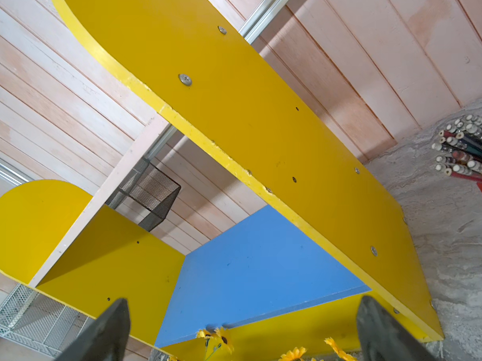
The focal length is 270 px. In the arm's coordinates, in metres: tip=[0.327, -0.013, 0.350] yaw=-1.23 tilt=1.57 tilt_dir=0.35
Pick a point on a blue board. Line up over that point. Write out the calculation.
Blue board: at (261, 272)
Where the gripper would land: below the image
Gap right in the image ≈ -0.174 m
Gap up in the image ≈ 0.247 m
Image right, in the arm's axes = (cos(yaw), sin(yaw)) = (cos(-1.23), sin(-1.23)) = (0.334, -0.942)
Image up, in the arm's axes = (-sin(yaw), cos(yaw)) = (0.942, 0.334)
Move = gap right × image right + gap up × image up = -0.174 × (0.334, -0.942) + 0.247 × (0.942, 0.334) = (0.175, 0.246) m
Target = tip + move = (0.327, -0.013) + (0.175, 0.246) = (0.502, 0.233) m
Length of the move = √(0.175² + 0.246²) = 0.302 m
Lined up already (within 0.02 m)? 0.302 ≥ 0.02, so no
